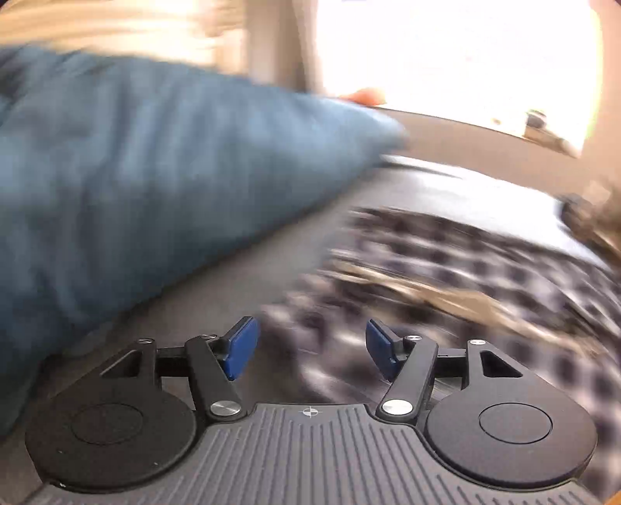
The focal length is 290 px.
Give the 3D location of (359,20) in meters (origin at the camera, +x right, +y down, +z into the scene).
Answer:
(0.315, -1.557, 1.404)

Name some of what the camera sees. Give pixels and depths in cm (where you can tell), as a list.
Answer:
- beige drawstring [438, 295]: 30.3 cm
- bright window [446, 58]
- large blue pillow [136, 186]: 24.0 cm

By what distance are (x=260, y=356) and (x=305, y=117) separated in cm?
42.3

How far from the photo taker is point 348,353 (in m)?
0.25

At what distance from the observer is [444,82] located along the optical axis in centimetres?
143.8

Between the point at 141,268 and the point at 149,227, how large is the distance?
43 millimetres

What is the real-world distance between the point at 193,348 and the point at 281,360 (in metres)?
0.17

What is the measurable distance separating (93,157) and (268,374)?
261 millimetres

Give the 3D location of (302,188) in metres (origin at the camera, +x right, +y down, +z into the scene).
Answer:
(-0.015, -0.114, 0.457)

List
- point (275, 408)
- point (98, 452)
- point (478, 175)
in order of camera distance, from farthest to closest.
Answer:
point (478, 175) → point (275, 408) → point (98, 452)

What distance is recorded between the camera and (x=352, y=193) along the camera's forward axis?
0.57 metres

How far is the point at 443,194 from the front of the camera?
579 millimetres

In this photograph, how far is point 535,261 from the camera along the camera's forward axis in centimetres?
37.3

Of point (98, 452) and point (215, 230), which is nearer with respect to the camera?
point (98, 452)

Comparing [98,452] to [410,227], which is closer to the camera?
[98,452]

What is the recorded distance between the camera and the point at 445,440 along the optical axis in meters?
0.05

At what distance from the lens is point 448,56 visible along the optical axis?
1.35 meters

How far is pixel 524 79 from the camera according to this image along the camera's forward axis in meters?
1.18
